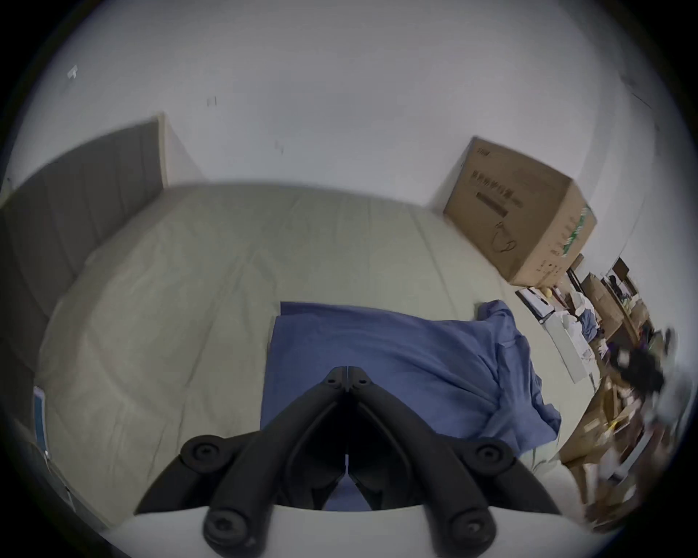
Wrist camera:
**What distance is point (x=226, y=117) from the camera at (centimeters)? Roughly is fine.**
Around 58 cm.

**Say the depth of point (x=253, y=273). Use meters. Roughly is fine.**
Looks like 0.40 m.

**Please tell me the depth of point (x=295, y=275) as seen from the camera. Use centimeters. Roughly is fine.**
Point (x=295, y=275) sits about 42 cm away.

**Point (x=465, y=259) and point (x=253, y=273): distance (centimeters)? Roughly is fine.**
My estimate is 69 cm.

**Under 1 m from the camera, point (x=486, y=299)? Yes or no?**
yes

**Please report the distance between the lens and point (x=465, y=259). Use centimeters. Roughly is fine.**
68 cm from the camera.

